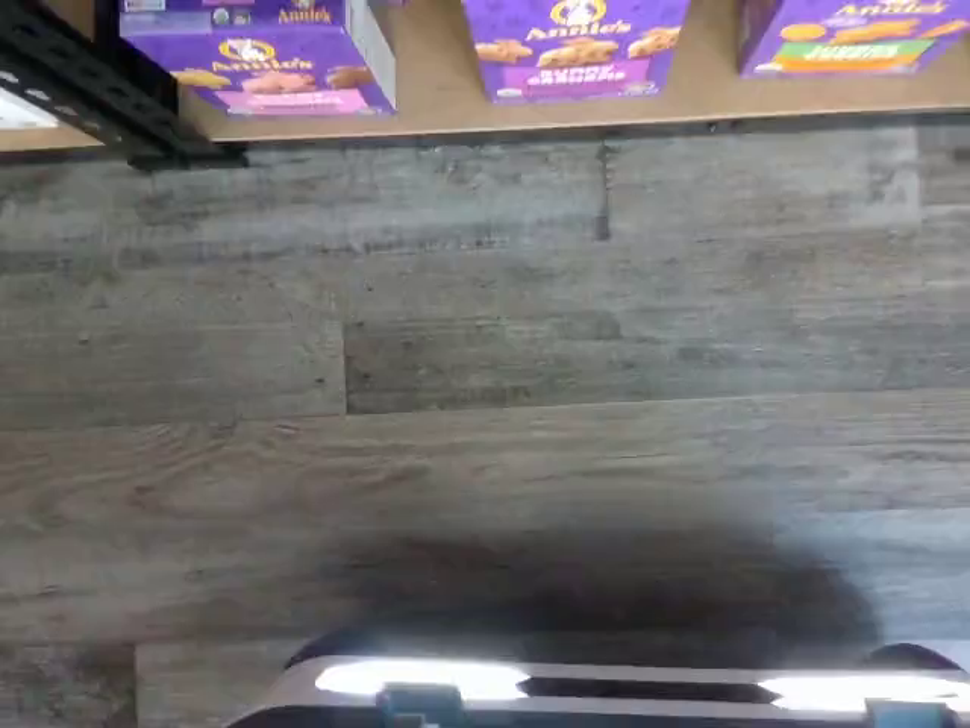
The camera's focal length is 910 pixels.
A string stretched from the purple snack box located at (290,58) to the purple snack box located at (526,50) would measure 15.8 cm.
